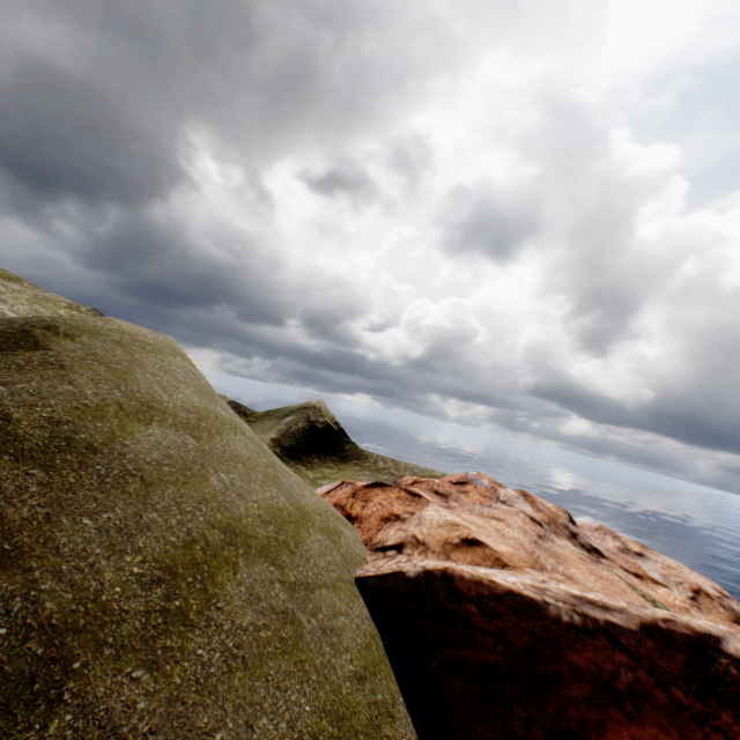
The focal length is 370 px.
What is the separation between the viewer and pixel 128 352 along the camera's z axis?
9.99m

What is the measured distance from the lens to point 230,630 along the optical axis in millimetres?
6121

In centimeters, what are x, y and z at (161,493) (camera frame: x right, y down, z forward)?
(-397, 234, 704)

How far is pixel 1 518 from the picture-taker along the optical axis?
17.3 ft

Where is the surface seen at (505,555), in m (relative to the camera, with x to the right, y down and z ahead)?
(4.62, 6.32, 12.59)

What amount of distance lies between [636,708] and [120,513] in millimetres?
12246

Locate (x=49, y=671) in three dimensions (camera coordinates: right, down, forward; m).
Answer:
(-3.84, 3.60, 4.43)

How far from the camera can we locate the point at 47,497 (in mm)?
5793

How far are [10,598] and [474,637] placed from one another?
9203 mm

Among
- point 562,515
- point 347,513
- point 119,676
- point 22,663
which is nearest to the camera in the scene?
point 22,663

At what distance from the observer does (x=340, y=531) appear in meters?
11.8

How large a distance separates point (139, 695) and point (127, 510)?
8.83 ft

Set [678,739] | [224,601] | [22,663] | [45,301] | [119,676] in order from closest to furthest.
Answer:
[22,663], [119,676], [224,601], [678,739], [45,301]

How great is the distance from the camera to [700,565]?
249ft

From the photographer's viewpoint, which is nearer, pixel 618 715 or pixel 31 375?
pixel 31 375

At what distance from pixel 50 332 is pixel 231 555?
7.07m

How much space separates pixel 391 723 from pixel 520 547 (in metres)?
10.4

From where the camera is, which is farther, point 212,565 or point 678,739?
point 678,739

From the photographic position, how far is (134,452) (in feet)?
24.0

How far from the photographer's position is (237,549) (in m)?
7.38

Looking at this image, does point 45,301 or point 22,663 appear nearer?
point 22,663

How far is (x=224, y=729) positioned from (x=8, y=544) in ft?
12.9

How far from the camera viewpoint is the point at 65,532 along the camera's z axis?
556 centimetres
